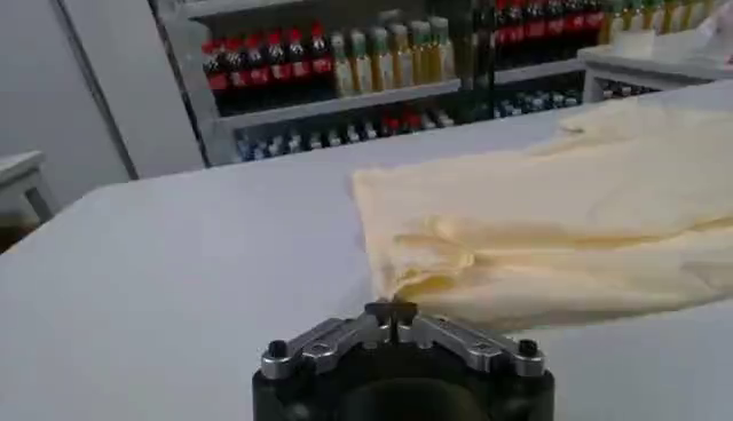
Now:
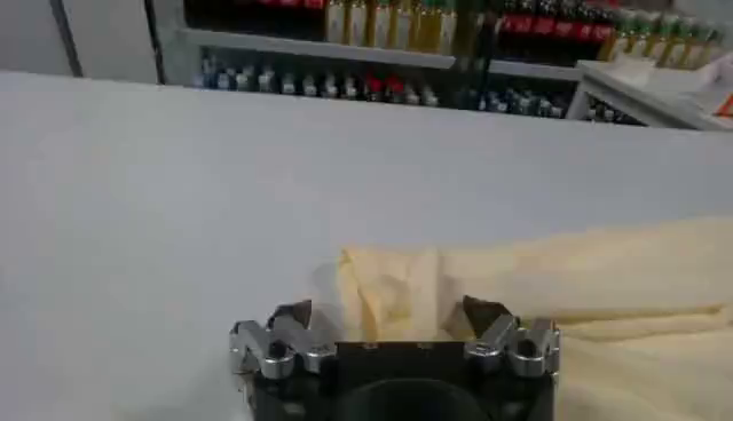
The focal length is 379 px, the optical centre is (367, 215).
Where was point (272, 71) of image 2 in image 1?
[298, 135]
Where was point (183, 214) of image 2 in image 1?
[269, 255]
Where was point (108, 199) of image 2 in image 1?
[209, 257]
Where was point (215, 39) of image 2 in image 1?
[246, 121]
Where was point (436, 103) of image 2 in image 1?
[452, 123]
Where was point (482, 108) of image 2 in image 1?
[497, 116]
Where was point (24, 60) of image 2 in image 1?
[95, 180]
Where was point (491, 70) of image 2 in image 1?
[497, 81]
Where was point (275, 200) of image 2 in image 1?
[336, 230]
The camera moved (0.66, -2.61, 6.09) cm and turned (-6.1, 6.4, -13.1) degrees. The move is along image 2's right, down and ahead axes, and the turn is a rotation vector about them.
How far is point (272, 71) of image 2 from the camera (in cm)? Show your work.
Match in image 1: (298, 135)
Lens distortion: small
With the camera's turn undone = (298, 135) rotated by (6.1, -6.4, 13.1) degrees = (277, 70)
Disparity in x = 277 - 272 = 5 px, too small to triangulate
Depth by eye ≈ 134.7 cm
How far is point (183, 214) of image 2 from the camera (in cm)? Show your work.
Match in image 1: (269, 255)
Lens distortion: small
With the camera's turn undone = (269, 255) rotated by (6.1, -6.4, 13.1) degrees = (221, 187)
Disparity in x = 221 - 183 = 38 px
Pixels from centre = 221 - 367 = -146 px
Depth = (focal length · move right - pixels from centre · move ahead) / disparity = (379 · 0.66 - (-146) · 6.09) / 38 = (250.14 - (-889.14)) / 38 = 1139.28 / 38 = 30.0 cm
